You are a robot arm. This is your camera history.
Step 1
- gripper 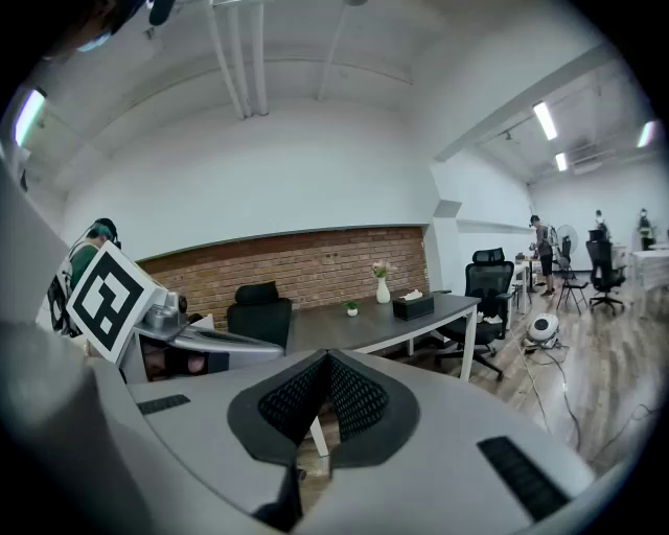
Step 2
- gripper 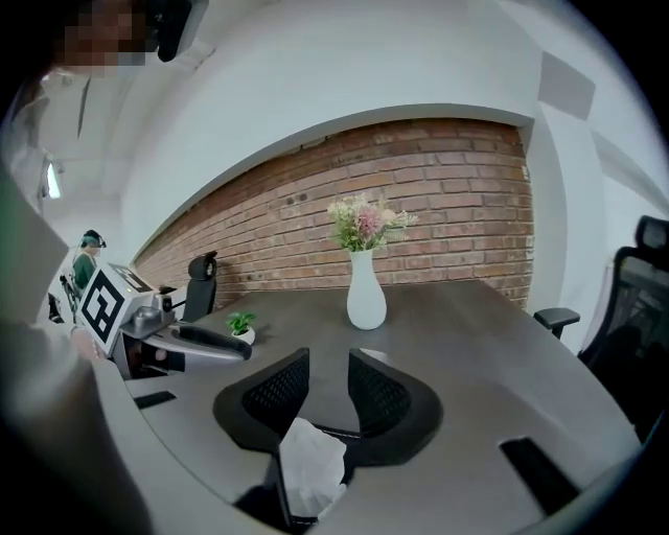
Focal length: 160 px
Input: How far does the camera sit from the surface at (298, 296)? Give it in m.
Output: 0.72
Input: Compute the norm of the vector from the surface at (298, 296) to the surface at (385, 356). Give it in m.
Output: 0.50
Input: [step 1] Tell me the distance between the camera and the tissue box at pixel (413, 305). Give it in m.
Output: 0.76
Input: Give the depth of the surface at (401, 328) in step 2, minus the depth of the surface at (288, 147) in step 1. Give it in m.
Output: -0.85
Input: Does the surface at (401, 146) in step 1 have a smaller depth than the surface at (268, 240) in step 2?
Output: no
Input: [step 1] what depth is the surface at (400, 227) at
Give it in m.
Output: 1.60
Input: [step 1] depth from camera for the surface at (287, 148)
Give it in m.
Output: 1.22
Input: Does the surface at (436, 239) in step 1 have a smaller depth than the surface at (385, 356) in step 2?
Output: no
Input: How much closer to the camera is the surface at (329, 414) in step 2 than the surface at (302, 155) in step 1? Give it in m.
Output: 1.06
